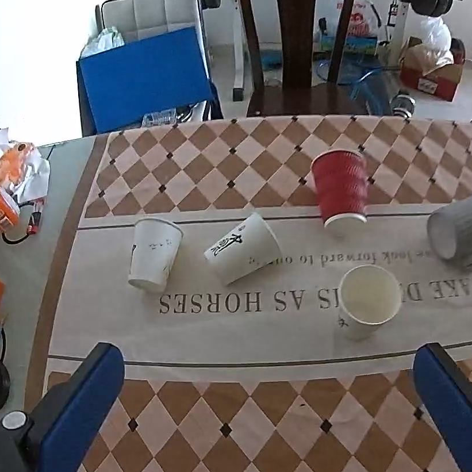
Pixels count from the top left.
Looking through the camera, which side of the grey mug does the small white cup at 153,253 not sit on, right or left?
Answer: right
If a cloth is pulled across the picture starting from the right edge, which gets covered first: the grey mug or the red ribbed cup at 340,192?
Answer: the grey mug
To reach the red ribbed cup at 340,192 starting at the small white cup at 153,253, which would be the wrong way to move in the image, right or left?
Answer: left
